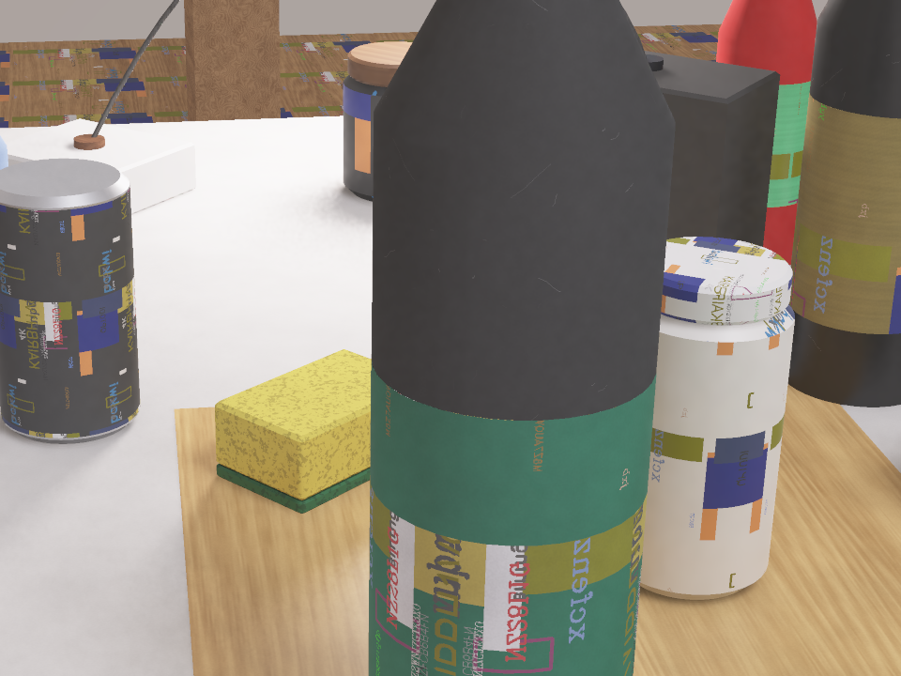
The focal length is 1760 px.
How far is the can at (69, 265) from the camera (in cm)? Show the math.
Real size ≈ 13.3 cm
Opposite edges: (69, 159), (69, 443)
Size in pixels = 443 - 159 = 284 px
Distance from the camera = focal length * real size / size in pixels = 1760 * 13.3 / 284 = 82.4 cm
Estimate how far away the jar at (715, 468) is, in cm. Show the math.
Real size ≈ 14.4 cm
Opposite edges: (706, 599), (733, 239)
Size in pixels = sqrt((733 - 706)^2 + (599 - 239)^2) = 361 px
Distance from the camera = focal length * real size / size in pixels = 1760 * 14.4 / 361 = 70.2 cm
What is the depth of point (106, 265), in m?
0.803
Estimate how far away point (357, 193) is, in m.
1.174
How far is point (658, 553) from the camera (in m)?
0.704
